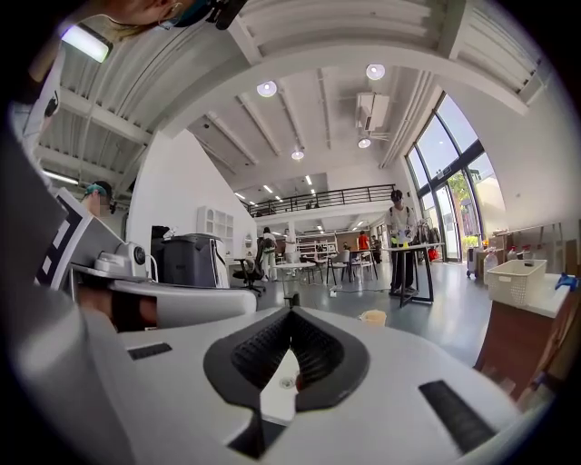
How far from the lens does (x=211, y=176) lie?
3.06 meters

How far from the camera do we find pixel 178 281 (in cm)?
115.3

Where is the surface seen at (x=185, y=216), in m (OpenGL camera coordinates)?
(-2.102, 0.382, -2.305)

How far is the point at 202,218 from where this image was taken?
8.611 feet

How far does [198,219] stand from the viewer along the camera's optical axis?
263.5 cm

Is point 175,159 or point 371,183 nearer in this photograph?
point 175,159

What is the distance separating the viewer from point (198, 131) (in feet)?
14.26

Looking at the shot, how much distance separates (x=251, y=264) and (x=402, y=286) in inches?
93.55

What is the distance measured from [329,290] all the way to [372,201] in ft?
16.91

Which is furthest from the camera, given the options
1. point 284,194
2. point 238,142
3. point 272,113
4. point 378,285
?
point 284,194

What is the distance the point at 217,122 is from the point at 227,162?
254.6 cm

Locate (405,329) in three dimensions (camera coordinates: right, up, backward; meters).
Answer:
(1.068, -0.880, -0.917)

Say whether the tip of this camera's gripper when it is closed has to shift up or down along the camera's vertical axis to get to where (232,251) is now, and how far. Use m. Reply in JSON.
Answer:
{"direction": "down", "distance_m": 0.359}

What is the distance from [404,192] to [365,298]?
541.0cm

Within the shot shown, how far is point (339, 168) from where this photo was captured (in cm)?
638.3

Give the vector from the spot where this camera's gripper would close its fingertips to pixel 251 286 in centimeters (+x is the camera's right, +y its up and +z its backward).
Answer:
(-80.3, -95.1, -246.0)

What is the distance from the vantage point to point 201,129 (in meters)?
4.30

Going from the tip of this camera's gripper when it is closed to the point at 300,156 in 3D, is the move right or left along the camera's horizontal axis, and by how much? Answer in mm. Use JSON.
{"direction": "right", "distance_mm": 349}

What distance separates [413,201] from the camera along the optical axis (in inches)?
165.29

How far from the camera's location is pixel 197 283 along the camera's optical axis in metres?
1.22

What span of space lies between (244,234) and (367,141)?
5.77 m

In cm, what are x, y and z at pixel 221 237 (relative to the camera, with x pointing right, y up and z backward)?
(-169.7, -3.9, -311.6)

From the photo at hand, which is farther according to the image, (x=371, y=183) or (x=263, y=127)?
(x=371, y=183)

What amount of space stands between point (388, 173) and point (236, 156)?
7793 millimetres

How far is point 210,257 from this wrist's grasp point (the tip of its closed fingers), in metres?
1.63

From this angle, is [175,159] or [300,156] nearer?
[175,159]

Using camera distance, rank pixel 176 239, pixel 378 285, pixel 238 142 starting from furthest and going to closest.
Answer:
pixel 238 142 → pixel 378 285 → pixel 176 239
